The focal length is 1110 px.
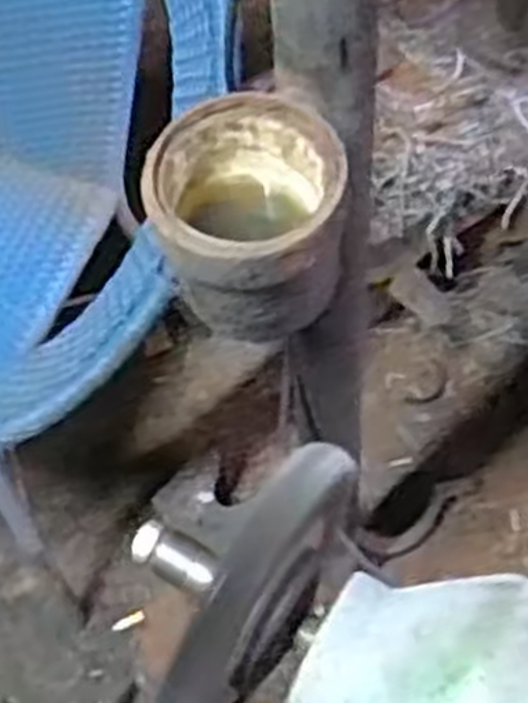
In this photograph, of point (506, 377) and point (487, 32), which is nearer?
point (487, 32)

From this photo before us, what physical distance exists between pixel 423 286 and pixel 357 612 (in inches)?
42.06

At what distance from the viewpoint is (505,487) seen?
155.6 centimetres

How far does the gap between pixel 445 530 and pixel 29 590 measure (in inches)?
22.86

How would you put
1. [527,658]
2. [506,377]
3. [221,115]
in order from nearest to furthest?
[527,658], [221,115], [506,377]

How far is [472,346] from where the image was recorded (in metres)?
1.64

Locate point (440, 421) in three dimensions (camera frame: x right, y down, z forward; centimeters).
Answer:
(24.5, 9.5, 156.3)

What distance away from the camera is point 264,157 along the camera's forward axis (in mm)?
661

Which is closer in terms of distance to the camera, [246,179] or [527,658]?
[527,658]

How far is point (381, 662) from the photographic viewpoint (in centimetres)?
43.2

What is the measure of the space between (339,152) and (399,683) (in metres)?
0.29

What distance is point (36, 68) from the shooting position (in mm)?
1214

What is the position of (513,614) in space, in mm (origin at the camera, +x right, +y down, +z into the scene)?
(94, 99, 432)

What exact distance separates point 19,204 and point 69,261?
0.09m

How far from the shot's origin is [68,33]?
3.896 ft

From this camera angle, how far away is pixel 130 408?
64.54 inches

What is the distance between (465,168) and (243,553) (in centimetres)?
105.6

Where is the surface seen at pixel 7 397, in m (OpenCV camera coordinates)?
(-0.261, 0.046, 1.119)

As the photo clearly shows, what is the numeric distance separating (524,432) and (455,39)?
0.56 m

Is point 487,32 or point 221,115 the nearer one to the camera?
point 221,115

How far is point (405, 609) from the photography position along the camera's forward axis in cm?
44.9

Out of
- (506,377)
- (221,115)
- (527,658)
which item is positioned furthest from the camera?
(506,377)

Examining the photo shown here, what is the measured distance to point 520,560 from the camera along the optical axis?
1.47 metres
